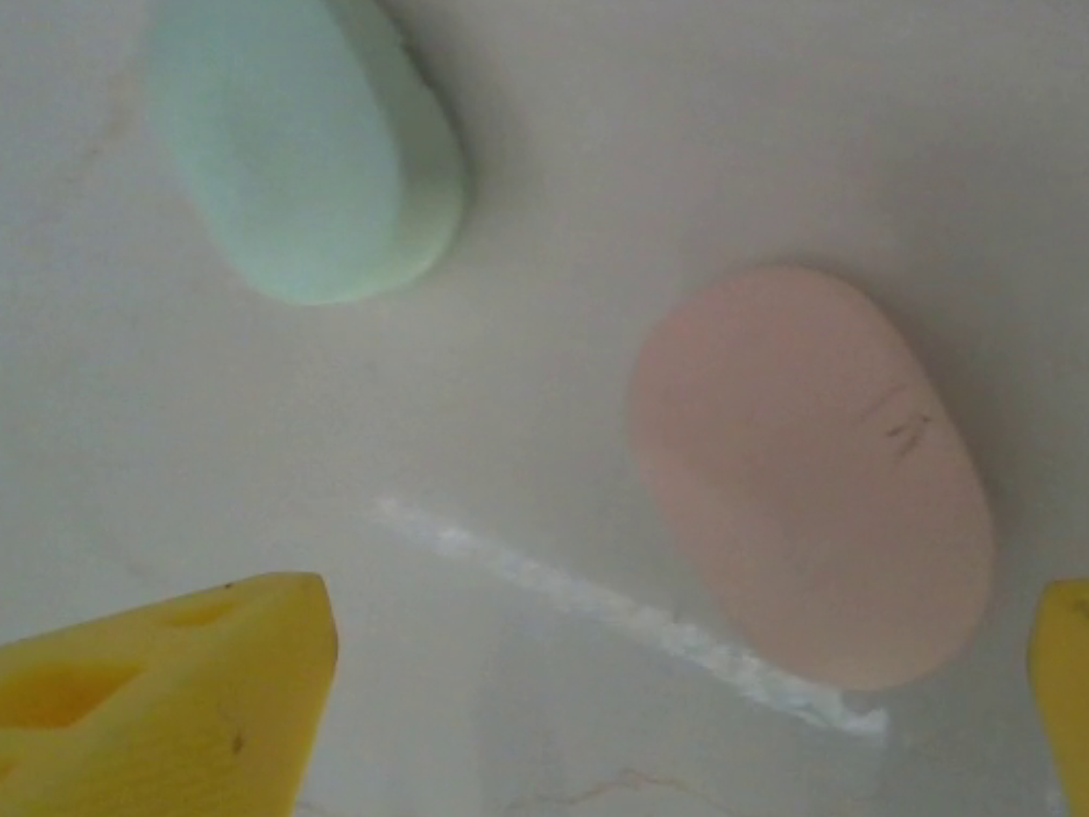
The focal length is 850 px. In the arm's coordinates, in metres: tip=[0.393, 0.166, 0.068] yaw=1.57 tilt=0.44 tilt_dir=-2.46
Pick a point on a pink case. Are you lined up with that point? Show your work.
Pink case: pixel (814, 469)
Spot straight below the gripper: (729, 539)
Offset right in the image ≈ 0.011 m
Offset up in the image ≈ 0.011 m
Image right, in the arm's axes = (cos(yaw), sin(yaw)) = (cos(1.57), sin(1.57)) = (0.001, 1.000)
Image up, in the arm's axes = (-sin(yaw), cos(yaw)) = (-1.000, 0.001)
Move = offset right · image right + offset up · image up = 0.011 · (0.001, 1.000) + 0.011 · (-1.000, 0.001) = (-0.011, 0.011) m
Goal = tip + move = (0.393, 0.166) + (-0.011, 0.011) = (0.382, 0.177) m
Distance to move = √((-0.011)² + 0.011²) = 0.016 m
Lined up (within 0.02 m)? 0.016 < 0.02, so yes
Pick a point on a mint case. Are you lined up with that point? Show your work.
Mint case: pixel (304, 121)
Spot straight below the gripper: (729, 539)
Offset right in the image ≈ -0.065 m
Offset up in the image ≈ 0.057 m
Image right, in the arm's axes = (cos(yaw), sin(yaw)) = (cos(1.57), sin(1.57)) = (0.001, 1.000)
Image up, in the arm's axes = (-sin(yaw), cos(yaw)) = (-1.000, 0.001)
Move = offset right · image right + offset up · image up = -0.065 · (0.001, 1.000) + 0.057 · (-1.000, 0.001) = (-0.057, -0.065) m
Goal = tip + move = (0.393, 0.166) + (-0.057, -0.065) = (0.336, 0.101) m
Distance to move = √((-0.057)² + (-0.065)²) = 0.086 m
Lined up (within 0.02 m)? 0.086 ≥ 0.02, so no
